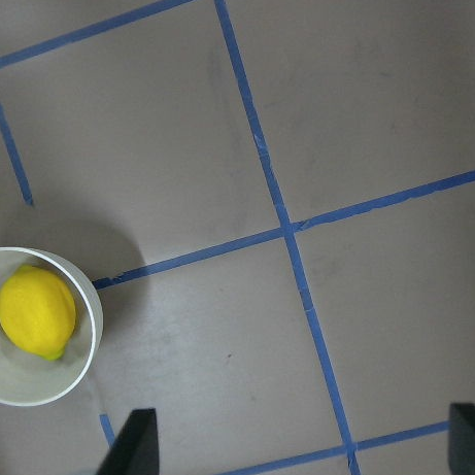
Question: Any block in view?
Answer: No

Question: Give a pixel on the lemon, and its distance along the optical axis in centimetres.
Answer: 37,310, 44.0 cm

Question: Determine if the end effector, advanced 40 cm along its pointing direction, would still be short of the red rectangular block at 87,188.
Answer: No red rectangular block in view, so I can't say.

